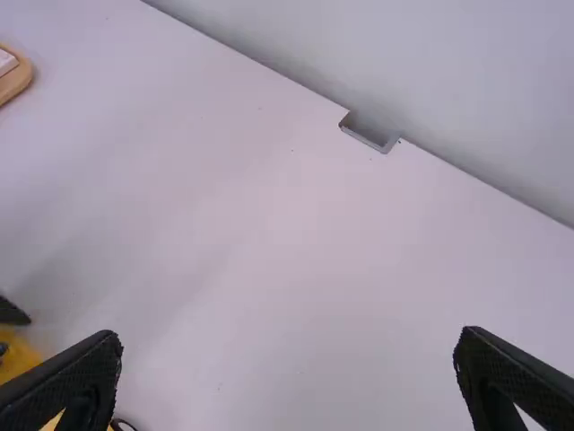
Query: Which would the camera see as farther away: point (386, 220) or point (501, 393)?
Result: point (386, 220)
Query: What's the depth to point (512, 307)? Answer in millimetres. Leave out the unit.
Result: 311
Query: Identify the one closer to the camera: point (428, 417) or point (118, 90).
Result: point (428, 417)
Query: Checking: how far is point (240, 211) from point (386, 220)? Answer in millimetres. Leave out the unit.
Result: 145
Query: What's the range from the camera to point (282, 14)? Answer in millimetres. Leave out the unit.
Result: 403
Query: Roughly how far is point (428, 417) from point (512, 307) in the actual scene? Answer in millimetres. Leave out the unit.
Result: 125
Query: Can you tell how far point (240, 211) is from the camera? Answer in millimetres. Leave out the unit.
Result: 352
